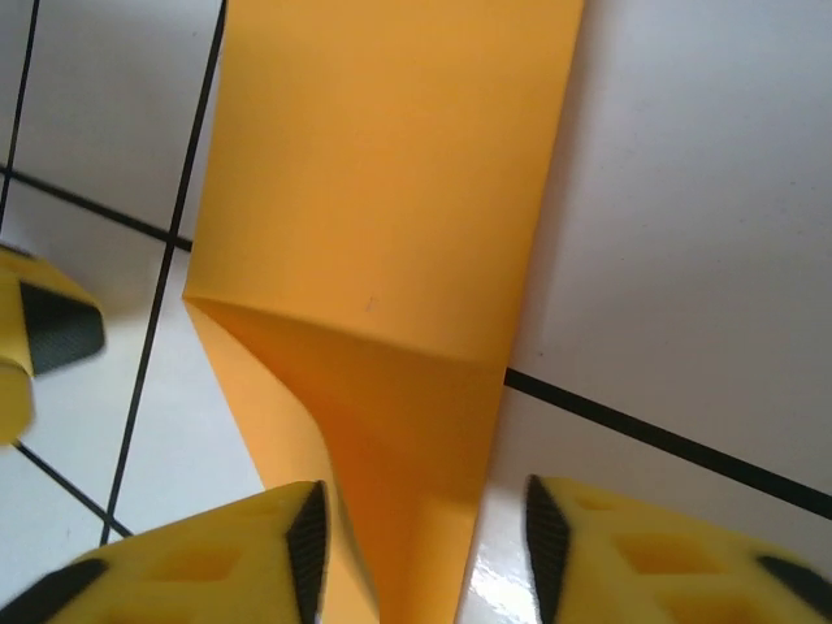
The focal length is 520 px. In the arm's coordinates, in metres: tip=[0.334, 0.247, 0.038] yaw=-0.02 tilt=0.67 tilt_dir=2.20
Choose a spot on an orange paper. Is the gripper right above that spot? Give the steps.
Orange paper: at (385, 129)
Spot straight below the gripper: (476, 473)
Gap right in the picture ≈ -0.020 m
Gap up in the picture ≈ 0.083 m
Picture right, in the arm's axes = (cos(yaw), sin(yaw)) = (cos(-0.02), sin(-0.02)) = (1.000, -0.020)
Picture up, in the arm's axes = (-sin(yaw), cos(yaw)) = (0.020, 1.000)
Move = gap right × picture right + gap up × picture up = -0.020 × (1.000, -0.020) + 0.083 × (0.020, 1.000) = (-0.018, 0.083) m
Goal = tip + move = (0.334, 0.247) + (-0.018, 0.083) = (0.316, 0.330) m
Length of the move = √((-0.018)² + 0.083²) = 0.085 m
Lined up (within 0.02 m)? 0.085 ≥ 0.02, so no
